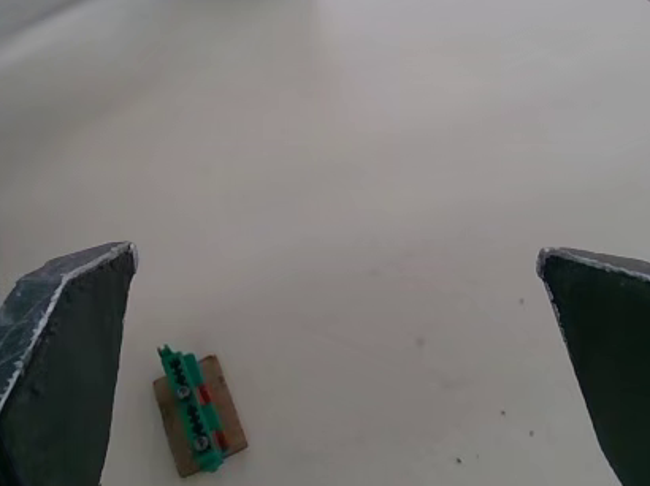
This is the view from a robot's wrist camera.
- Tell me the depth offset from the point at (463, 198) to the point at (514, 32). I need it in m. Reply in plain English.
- Depth difference is 0.065 m.
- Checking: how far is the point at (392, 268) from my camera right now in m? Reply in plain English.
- Looks like 0.261 m.
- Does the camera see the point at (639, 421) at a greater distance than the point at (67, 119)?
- No.
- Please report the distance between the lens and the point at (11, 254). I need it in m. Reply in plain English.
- 0.282 m, roughly.
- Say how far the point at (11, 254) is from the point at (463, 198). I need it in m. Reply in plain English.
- Approximately 0.208 m.
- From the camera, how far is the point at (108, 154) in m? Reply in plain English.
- It's roughly 0.315 m from the lens.
